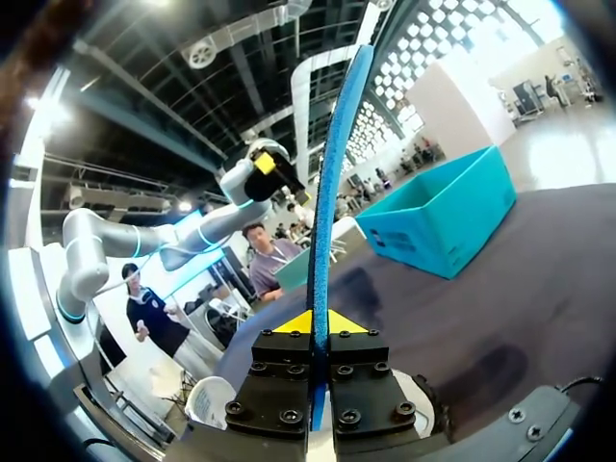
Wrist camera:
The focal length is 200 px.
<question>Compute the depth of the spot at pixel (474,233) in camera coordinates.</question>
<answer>Around 28.9 cm.</answer>
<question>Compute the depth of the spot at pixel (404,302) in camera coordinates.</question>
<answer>Around 32.6 cm.</answer>
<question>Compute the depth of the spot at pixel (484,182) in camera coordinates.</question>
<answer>Around 28.9 cm.</answer>
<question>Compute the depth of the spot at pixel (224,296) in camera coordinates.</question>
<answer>Around 368.3 cm.</answer>
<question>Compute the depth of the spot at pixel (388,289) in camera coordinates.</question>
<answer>Around 40.5 cm.</answer>
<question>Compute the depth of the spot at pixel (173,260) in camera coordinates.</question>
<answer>Around 58.2 cm.</answer>
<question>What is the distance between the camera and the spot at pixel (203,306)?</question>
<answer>Around 290.7 cm.</answer>
